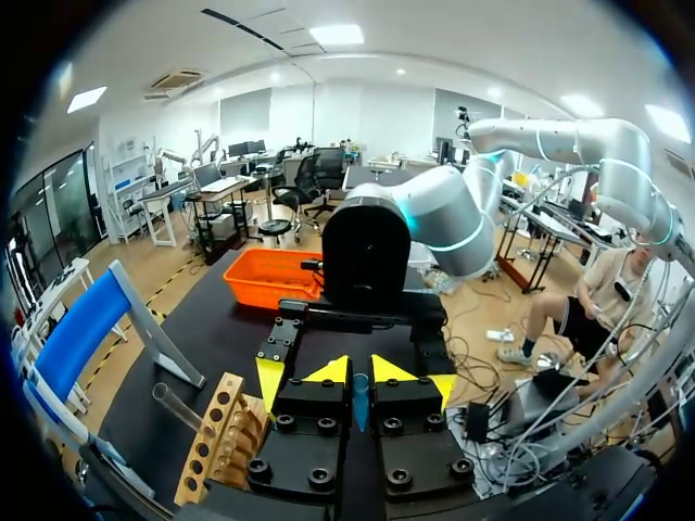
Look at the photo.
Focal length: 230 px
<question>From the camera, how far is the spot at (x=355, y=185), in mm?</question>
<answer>1710 millimeters</answer>
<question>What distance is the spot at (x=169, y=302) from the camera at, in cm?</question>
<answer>152.1 centimeters</answer>
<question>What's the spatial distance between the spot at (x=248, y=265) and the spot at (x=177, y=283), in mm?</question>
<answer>1869 millimeters</answer>
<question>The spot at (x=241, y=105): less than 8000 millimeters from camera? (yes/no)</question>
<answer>yes</answer>
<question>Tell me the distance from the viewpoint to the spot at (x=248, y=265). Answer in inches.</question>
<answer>23.2 inches</answer>
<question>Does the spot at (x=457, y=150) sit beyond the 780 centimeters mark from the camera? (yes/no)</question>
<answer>no</answer>
